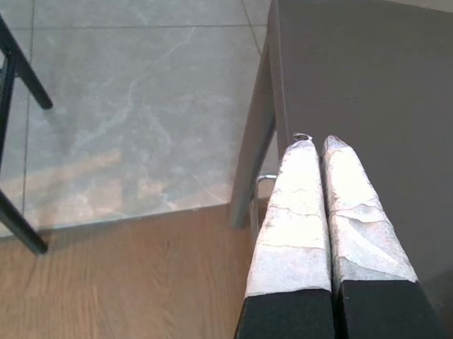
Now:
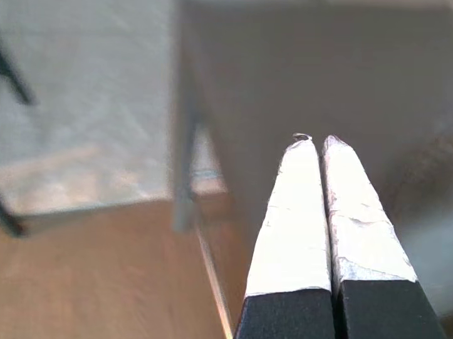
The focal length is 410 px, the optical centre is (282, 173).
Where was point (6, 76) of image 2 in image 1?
[23, 78]
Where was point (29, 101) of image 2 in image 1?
[49, 104]
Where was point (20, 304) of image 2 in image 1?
[45, 327]
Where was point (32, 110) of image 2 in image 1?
[51, 114]
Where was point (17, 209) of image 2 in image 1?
[40, 222]
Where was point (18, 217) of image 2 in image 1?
[41, 231]
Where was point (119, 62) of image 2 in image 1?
[142, 60]
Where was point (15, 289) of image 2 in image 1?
[39, 311]
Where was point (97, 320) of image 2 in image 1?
out of view
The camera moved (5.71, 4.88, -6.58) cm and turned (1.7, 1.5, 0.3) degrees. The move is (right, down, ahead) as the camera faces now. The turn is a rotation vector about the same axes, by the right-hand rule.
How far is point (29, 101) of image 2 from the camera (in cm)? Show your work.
Same point in image 1: (49, 104)
Lens distortion: small
Corrected for the turn = (49, 104) rotated by (-1.7, -1.5, -0.3) degrees = (35, 117)
Shift in y = 117 - 101 = 16 px
Pixels from centre = 117 - 173 = -56 px
Depth = (focal length · move down - pixels from centre · move ahead) / shift = (410 · 4.88 - (-56) · (-6.58)) / 16 = (2000.8 - 368.48) / 16 = 1632.32 / 16 = 102.0 cm
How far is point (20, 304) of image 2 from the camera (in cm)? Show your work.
Same point in image 1: (45, 327)
Lens distortion: small
Corrected for the turn = (45, 327) rotated by (-1.7, -1.5, -0.3) degrees = (28, 345)
Shift in y = 345 - 304 = 41 px
Pixels from centre = 345 - 173 = 172 px
Depth = (focal length · move down - pixels from centre · move ahead) / shift = (410 · 4.88 - 172 · (-6.58)) / 41 = (2000.8 - (-1131.76)) / 41 = 3132.56 / 41 = 76.4 cm
